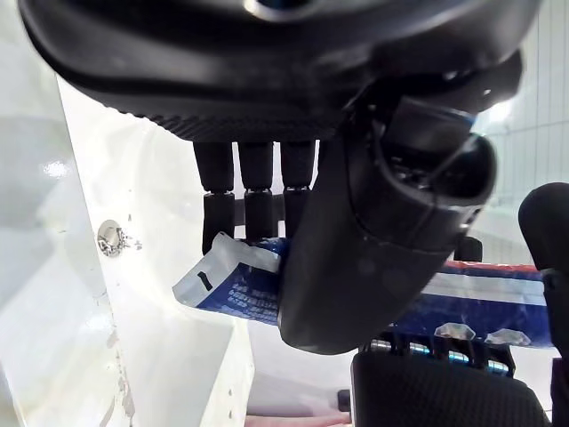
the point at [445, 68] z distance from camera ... 0.043 metres
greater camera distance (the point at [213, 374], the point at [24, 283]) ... The point at [213, 374]
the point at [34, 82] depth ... 0.164 metres
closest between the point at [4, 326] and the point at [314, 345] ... The point at [314, 345]
